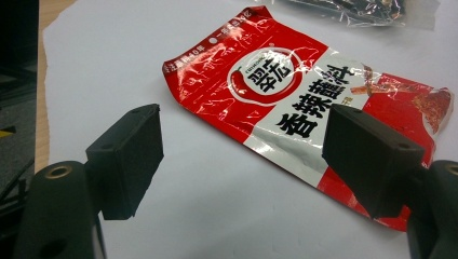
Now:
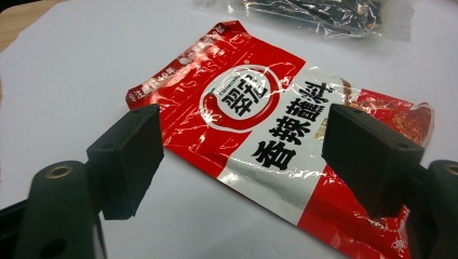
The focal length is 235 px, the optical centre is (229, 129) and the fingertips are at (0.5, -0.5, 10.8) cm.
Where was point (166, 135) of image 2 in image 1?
[197, 104]
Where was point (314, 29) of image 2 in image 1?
[338, 18]
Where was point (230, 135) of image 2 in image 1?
[256, 107]
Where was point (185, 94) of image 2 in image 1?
[214, 70]
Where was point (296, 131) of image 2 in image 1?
[318, 106]
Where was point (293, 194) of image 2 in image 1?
[314, 159]
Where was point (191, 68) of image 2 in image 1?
[219, 48]
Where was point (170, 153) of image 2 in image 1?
[200, 121]
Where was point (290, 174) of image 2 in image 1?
[311, 141]
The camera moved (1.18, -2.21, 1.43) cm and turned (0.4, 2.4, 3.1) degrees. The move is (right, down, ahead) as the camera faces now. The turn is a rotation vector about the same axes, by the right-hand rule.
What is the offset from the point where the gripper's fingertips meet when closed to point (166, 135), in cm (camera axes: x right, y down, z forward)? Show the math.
In image 1: (197, 104)
Lens distortion: small
Corrected for the turn = (197, 104) rotated by (-0.4, -2.4, -3.1) degrees = (186, 108)
Disparity in y = 108 - 135 = -27 px
Pixels from centre = 108 - 129 = -21 px
Depth = (focal length · move down - pixels from centre · move ahead) / disparity = (235 · (-2.21) - (-21) · 1.43) / (-27) = (-519.35 - (-30.03)) / (-27) = -489.32 / (-27) = 18.1 cm
Right of the camera = (x - centre x) · depth / focal length = (166 - 229) · 18.1 / 235 = -4.9 cm
Down from the camera = (y - centre y) · depth / focal length = (135 - 129) · 18.1 / 235 = 0.5 cm
From the fingertips = (right, down, depth) - fingertips = (-4.9, 0.5, 18.1) - (0.5, -0.5, 10.8) = (-5.4, 1.0, 7.3) cm
Between the fingers? no
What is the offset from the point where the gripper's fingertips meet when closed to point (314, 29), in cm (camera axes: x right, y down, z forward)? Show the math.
In image 1: (338, 18)
Lens distortion: small, but the point shifts too little to triangulate reliably
Estimated depth ≈ 27.3 cm
Right of the camera ≈ 10.0 cm
Down from the camera ≈ -11.7 cm
From the fingertips = (right, down, depth) - fingertips = (10.0, -11.7, 27.3) - (0.5, -0.5, 10.8) = (9.5, -11.2, 16.5) cm
Between the fingers? no
